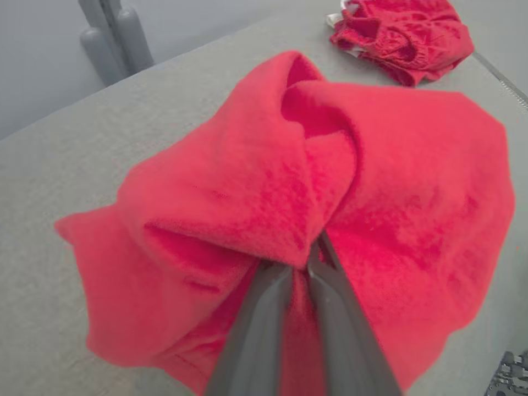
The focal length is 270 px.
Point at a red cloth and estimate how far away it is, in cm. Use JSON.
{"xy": [408, 33], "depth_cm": 31.3}
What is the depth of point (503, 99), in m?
0.413
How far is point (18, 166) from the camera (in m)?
0.222
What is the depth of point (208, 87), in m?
0.290
